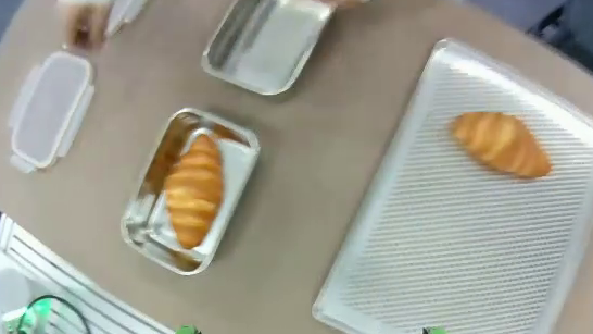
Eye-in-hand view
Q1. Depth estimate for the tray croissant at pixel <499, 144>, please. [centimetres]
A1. 43.2

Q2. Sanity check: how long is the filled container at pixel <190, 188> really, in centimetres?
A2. 19.1

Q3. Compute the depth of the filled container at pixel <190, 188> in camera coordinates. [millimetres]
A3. 468

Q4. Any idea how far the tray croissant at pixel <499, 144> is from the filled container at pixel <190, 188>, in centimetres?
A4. 38.2

